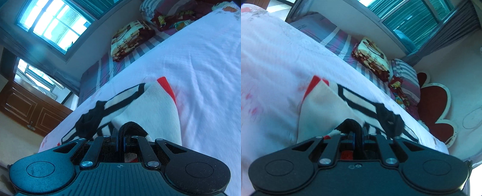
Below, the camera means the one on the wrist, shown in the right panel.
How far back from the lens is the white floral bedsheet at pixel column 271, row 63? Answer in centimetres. 13.8 centimetres
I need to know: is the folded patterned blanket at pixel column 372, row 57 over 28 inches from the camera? yep
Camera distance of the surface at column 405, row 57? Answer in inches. 66.6 inches
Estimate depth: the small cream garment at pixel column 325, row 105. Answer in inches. 7.0 inches
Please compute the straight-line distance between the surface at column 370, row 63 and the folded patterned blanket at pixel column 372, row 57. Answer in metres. 0.065 metres
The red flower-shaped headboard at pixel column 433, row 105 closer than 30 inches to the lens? nope
